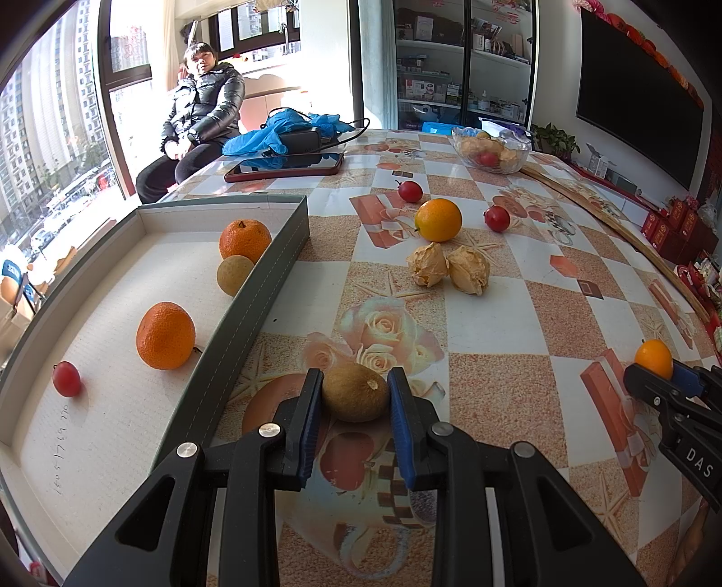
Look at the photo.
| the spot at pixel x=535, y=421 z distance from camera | 106 mm. |
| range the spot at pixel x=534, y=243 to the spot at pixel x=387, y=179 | 173 mm. |
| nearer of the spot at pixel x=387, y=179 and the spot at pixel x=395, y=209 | The spot at pixel x=395, y=209. |
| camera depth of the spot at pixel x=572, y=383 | 116 mm. |
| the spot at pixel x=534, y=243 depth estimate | 208 mm. |
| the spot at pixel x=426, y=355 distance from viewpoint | 136 mm. |
